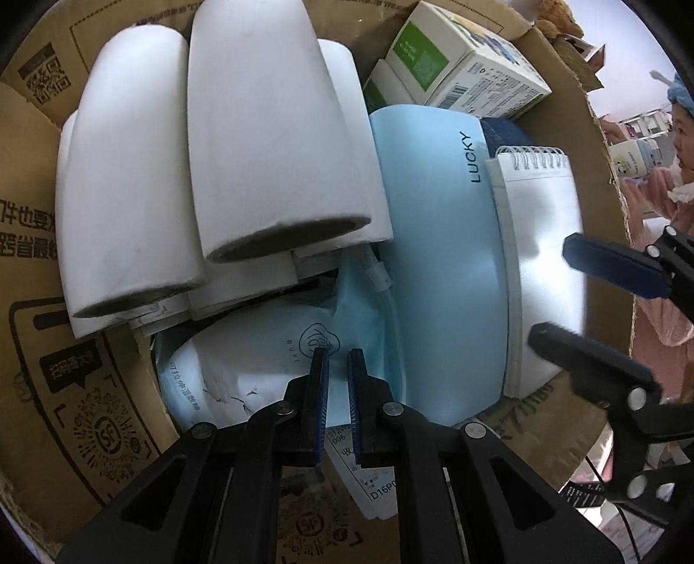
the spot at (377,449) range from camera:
6.6 cm
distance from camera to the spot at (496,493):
4.1 cm
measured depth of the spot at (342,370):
13.3 cm
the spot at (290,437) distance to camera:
7.1 cm
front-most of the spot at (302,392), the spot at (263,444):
The spot at (263,444)
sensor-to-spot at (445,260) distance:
12.7 cm
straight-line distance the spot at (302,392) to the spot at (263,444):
3.2 cm
